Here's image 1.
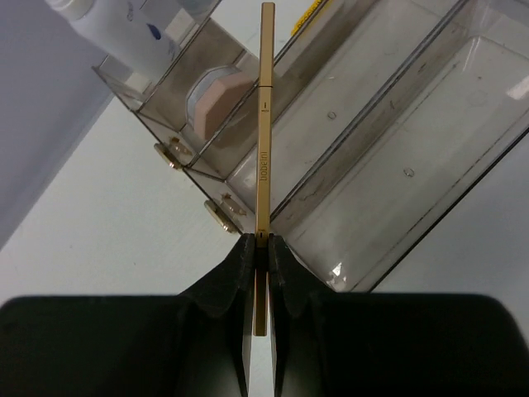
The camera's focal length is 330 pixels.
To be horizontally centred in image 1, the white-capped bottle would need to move right.
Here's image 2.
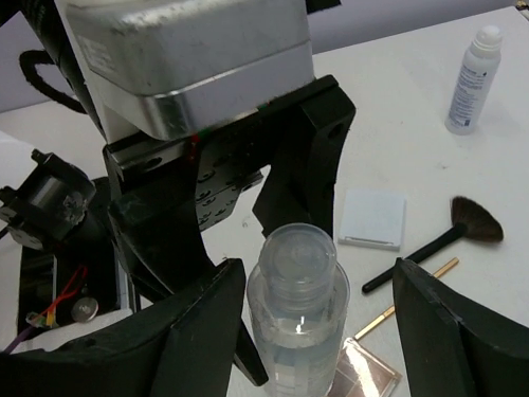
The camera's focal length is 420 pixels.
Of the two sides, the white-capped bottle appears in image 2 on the right.
